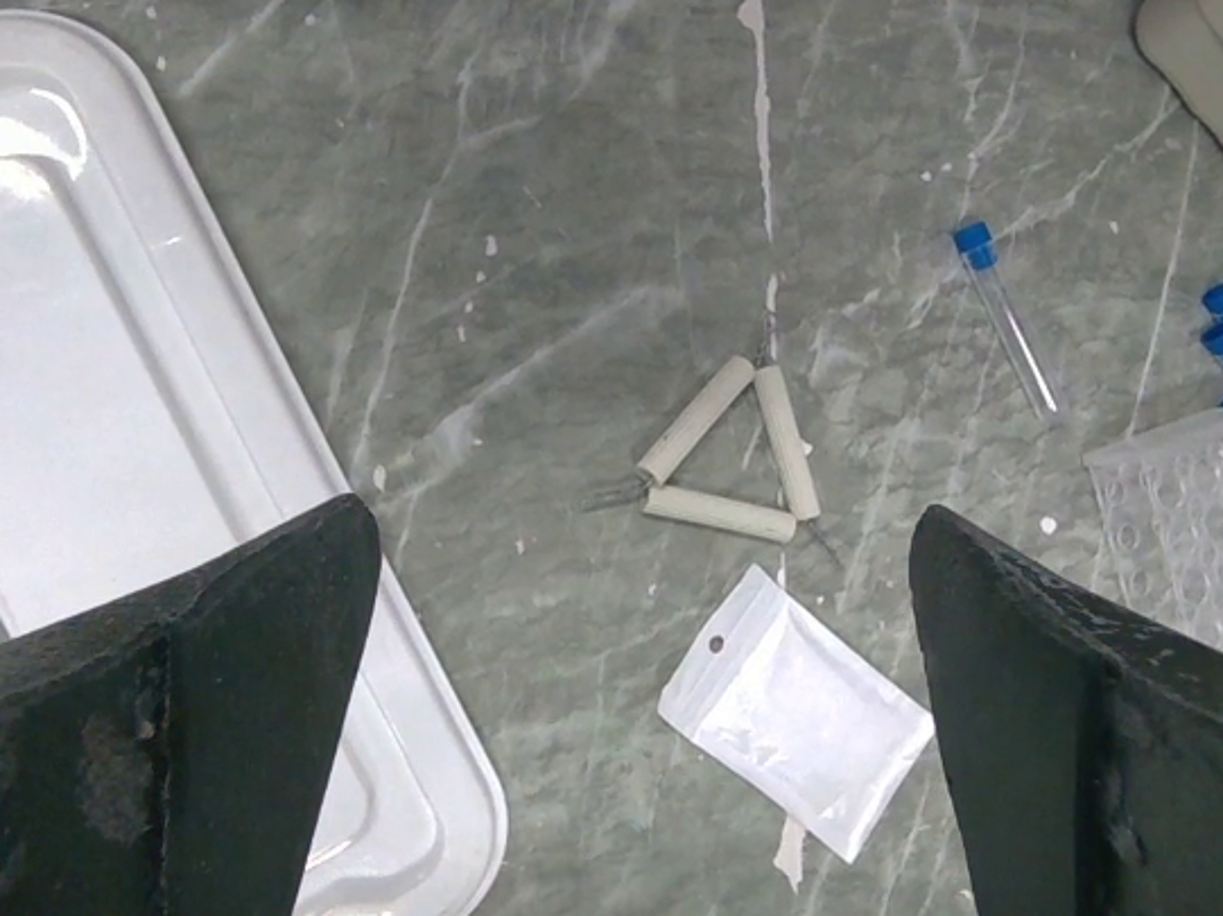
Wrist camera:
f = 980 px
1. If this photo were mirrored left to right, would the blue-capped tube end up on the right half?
no
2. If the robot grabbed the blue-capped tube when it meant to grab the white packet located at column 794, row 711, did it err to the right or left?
right
